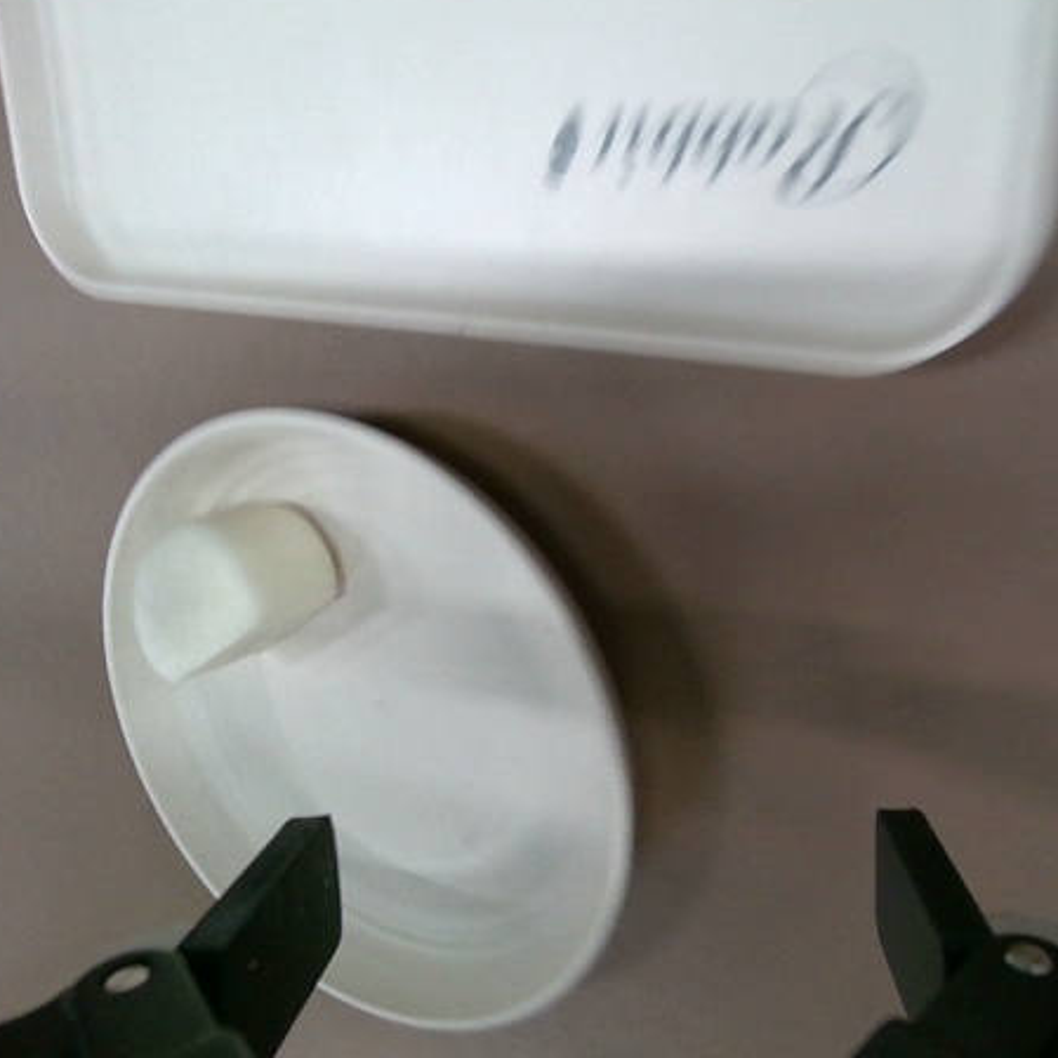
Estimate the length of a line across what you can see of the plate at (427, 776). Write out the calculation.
Real span ≈ 19.2 cm
Edges: (189, 435), (551, 1003)
Apparent span = √((551 - 189)² + (1003 - 435)²) = 674 px
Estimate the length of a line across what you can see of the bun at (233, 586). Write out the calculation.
Real span ≈ 4.1 cm
Edges: (209, 516), (256, 652)
Apparent span = √((256 - 209)² + (652 - 516)²) = 144 px
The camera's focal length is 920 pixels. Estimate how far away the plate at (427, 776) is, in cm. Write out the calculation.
Distance from the camera = focal length · real span / apparent span = 920 · 19.2 / 674 = 26.2 cm
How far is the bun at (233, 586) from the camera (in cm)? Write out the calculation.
Distance from the camera = focal length · real span / apparent span = 920 · 4.1 / 144 = 26.2 cm
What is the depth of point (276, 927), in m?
0.12
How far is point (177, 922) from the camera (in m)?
0.37
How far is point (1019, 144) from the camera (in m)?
0.18
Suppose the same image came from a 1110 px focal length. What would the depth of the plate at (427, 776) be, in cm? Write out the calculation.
Distance from the camera = focal length · real span / apparent span = 1110 · 19.2 / 674 = 31.6 cm
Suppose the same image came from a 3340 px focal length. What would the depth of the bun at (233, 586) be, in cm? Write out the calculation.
Distance from the camera = focal length · real span / apparent span = 3340 · 4.1 / 144 = 95.1 cm
